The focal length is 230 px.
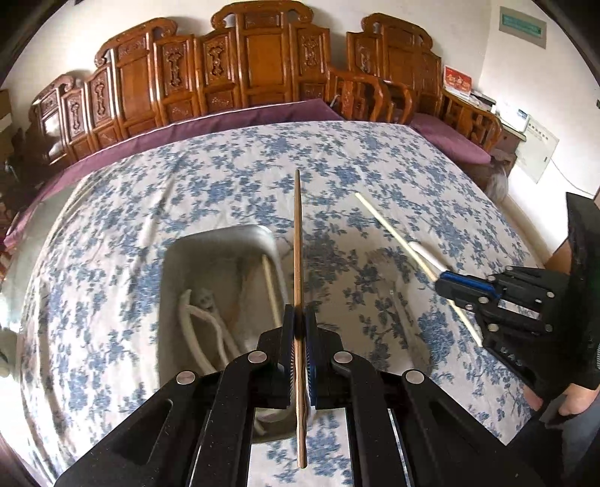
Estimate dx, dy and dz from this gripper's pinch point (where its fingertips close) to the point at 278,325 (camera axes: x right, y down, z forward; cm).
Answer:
(-2.1, 3.8, 10.1)

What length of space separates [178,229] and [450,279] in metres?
0.35

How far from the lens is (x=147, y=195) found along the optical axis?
0.37m

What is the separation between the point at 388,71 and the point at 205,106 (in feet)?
3.49

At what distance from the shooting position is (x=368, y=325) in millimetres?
236

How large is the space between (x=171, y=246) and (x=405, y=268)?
28.7cm

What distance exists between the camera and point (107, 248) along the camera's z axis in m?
0.29

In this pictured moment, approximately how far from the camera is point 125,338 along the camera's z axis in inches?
8.18

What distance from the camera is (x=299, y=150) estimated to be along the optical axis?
458 millimetres

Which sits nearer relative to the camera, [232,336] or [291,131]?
[232,336]

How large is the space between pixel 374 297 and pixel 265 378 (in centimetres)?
20.8

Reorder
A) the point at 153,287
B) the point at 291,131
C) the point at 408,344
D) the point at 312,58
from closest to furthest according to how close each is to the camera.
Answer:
1. the point at 408,344
2. the point at 153,287
3. the point at 291,131
4. the point at 312,58

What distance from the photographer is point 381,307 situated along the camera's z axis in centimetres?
24.9

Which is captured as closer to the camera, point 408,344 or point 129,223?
point 408,344

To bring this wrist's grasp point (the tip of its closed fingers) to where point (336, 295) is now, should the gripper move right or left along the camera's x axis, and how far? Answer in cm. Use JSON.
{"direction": "right", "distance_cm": 4.2}

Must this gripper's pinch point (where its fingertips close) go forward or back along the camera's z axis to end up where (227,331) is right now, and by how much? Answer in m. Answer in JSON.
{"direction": "forward", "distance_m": 0.088}

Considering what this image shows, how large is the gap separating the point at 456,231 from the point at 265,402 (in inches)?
15.61

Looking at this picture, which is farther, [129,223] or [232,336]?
[129,223]

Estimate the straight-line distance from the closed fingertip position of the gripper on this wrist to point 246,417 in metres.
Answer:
0.08

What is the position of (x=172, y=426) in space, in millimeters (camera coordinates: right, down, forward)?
(-35, 47, 43)

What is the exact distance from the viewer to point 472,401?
0.555ft

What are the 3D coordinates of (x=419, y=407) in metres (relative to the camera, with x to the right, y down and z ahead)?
(0.035, 0.045, 0.050)

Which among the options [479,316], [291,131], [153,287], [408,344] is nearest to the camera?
[479,316]

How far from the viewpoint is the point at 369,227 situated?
1.066 feet

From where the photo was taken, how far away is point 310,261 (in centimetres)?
28.6

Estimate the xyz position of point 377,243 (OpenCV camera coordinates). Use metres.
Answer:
(0.108, -0.016, 0.307)

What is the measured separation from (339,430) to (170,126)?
1.26 meters
